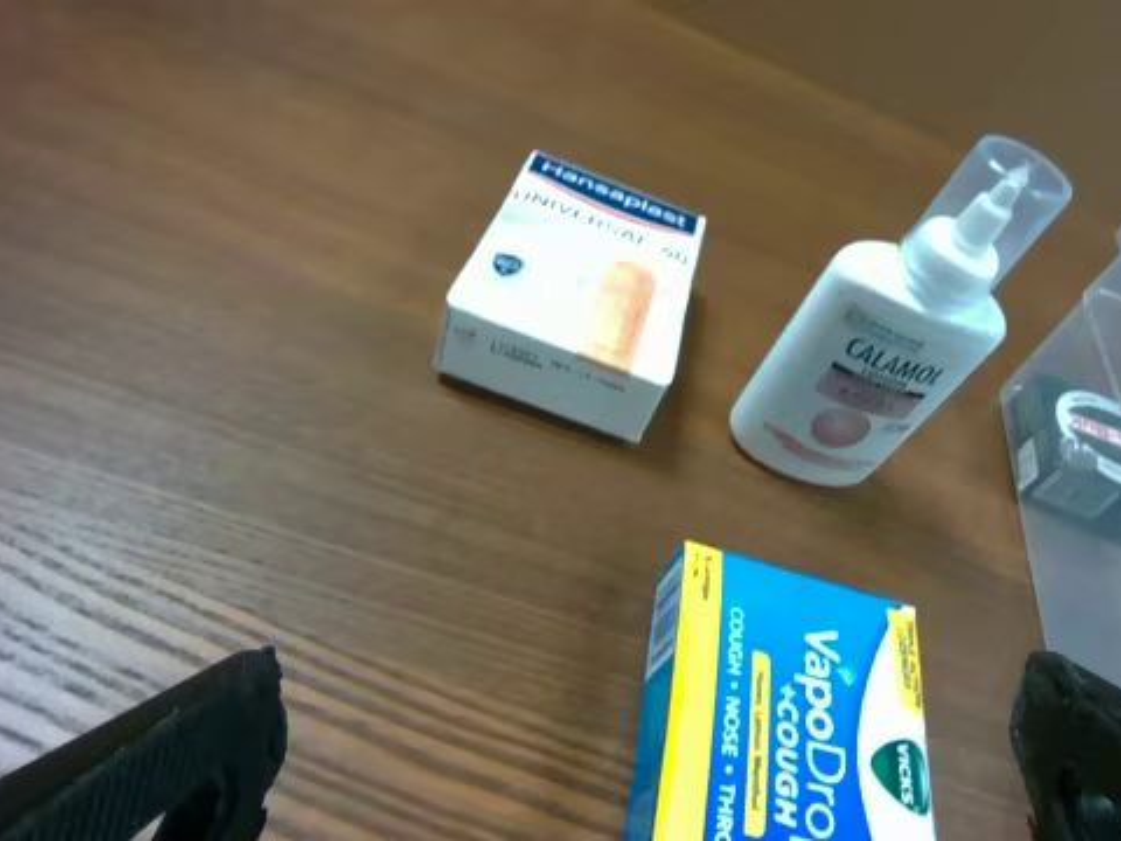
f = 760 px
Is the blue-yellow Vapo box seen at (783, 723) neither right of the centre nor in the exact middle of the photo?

no

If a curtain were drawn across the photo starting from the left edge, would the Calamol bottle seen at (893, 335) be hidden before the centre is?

no

